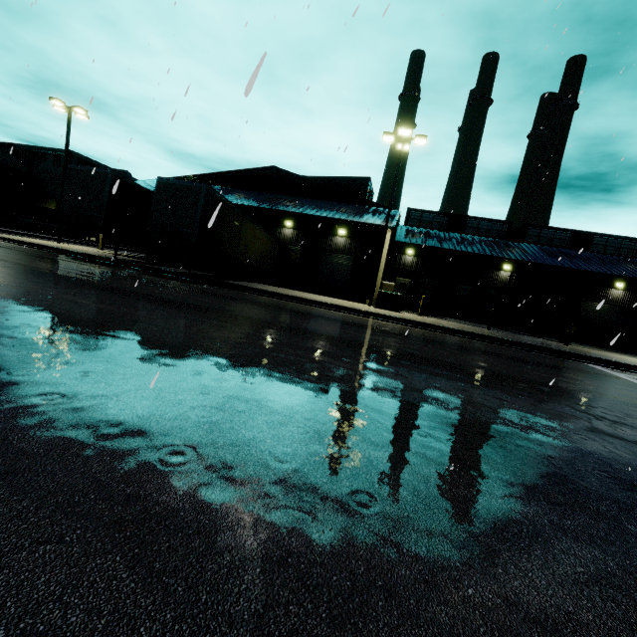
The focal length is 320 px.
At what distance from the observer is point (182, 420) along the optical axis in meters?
2.60

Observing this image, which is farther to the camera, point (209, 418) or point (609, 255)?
point (609, 255)

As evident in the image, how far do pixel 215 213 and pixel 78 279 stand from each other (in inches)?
373

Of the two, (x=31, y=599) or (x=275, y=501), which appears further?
(x=275, y=501)

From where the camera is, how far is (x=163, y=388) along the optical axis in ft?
10.3

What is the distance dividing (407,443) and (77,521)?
2.44 meters

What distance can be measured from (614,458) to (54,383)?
5.73m

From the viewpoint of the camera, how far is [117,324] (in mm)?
5176

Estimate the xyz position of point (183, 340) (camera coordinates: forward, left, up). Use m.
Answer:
(4.96, 2.10, -0.35)

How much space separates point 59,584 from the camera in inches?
48.3

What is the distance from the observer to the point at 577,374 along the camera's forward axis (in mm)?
9195

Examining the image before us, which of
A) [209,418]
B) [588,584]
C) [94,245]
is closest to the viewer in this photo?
[588,584]

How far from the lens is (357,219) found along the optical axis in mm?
22641

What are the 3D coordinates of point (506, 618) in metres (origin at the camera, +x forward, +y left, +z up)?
(1.43, -0.84, -1.35)

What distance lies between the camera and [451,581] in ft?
5.14

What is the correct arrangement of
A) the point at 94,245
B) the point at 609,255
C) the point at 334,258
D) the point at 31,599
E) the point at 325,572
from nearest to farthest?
1. the point at 31,599
2. the point at 325,572
3. the point at 334,258
4. the point at 609,255
5. the point at 94,245

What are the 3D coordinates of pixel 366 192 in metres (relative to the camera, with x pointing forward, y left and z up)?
(28.17, -4.27, 11.14)

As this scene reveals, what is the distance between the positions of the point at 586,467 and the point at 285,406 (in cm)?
305

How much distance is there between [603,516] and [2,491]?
3.84 metres

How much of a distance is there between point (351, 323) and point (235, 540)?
31.9 ft

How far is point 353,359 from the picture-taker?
19.2 ft

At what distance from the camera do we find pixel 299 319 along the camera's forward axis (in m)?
9.66

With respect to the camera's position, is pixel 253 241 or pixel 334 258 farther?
pixel 334 258
